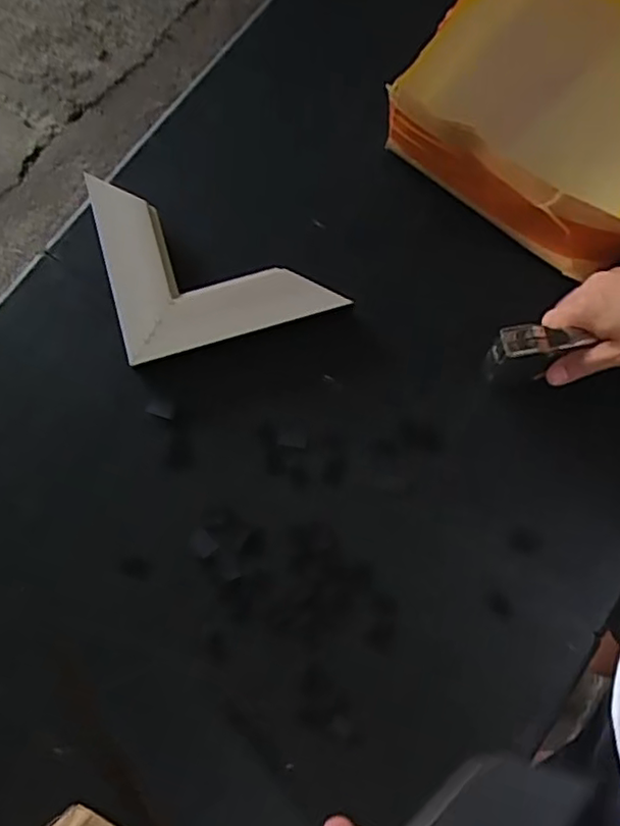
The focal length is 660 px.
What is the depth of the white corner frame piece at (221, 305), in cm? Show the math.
Edges: (85, 174), (351, 303)
True size ≈ 27.3 cm
Size in pixels = √((351 - 85)² + (303 - 174)²) = 296 px
Distance = focal length × true size / size in pixels = 660 × 27.3 / 296 = 60.9 cm
